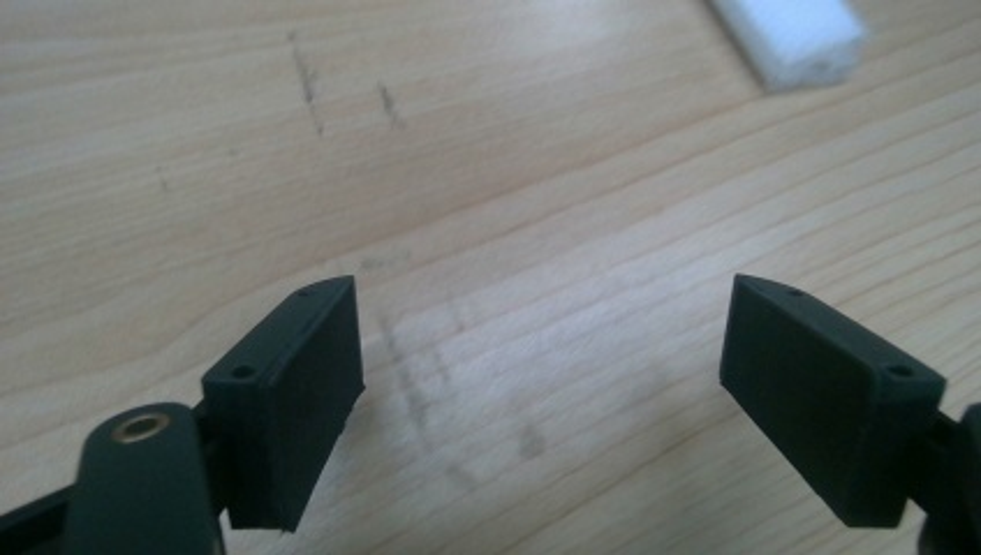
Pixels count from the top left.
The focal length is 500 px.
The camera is one hundred seventeen millimetres above the table.
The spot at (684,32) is zero millimetres above the table.
